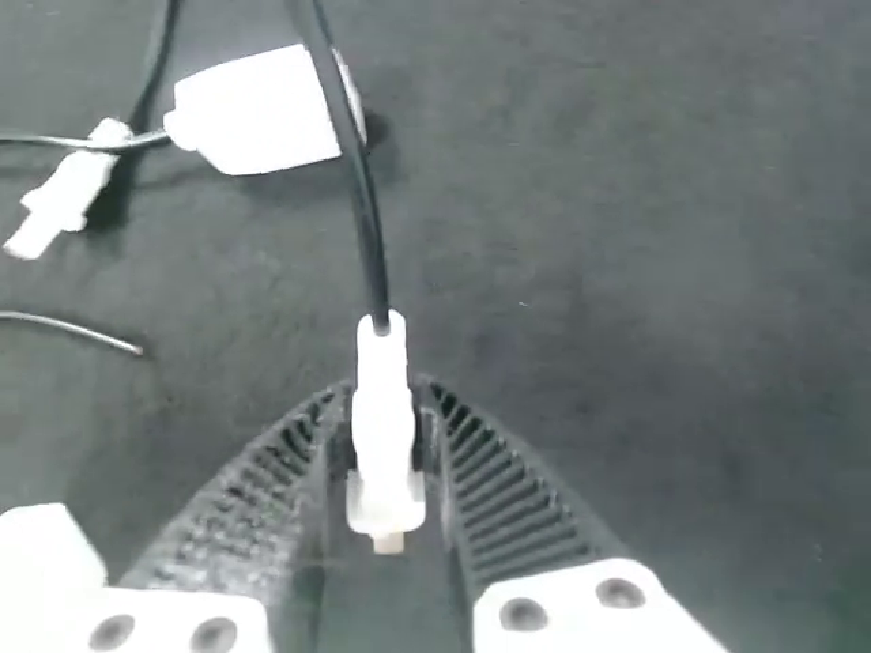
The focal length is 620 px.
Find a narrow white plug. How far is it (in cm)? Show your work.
Position in the image: (385, 490)
Edges: (374, 328), (389, 553)
Size in the image = sqrt((389 - 374)**2 + (553 - 328)**2) = 225 px
Real size ~ 4.7 cm
Distance from the camera = focal length * real size / size in the image = 620 * 4.7 / 225 = 13.0 cm
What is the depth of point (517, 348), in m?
0.184
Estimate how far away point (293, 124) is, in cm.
18.3
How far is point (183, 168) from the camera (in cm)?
21.0
